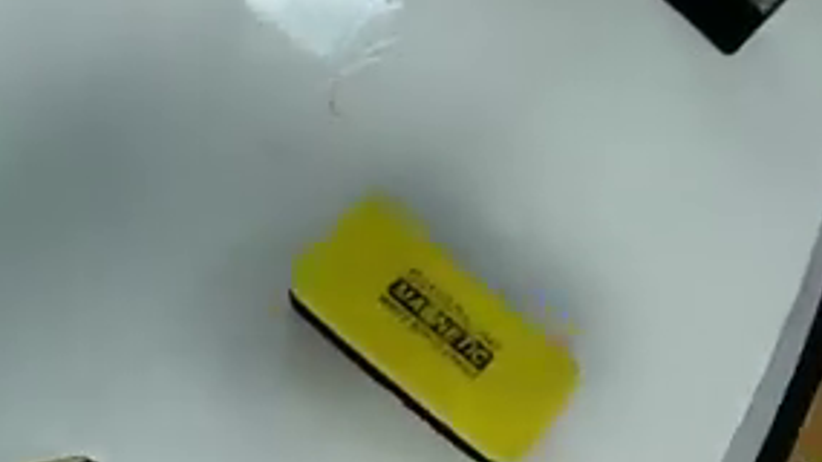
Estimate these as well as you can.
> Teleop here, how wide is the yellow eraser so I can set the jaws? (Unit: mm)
That'd be about 51 mm.
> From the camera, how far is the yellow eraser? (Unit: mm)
It's about 217 mm away.
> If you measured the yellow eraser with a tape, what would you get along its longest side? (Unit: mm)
close to 108 mm
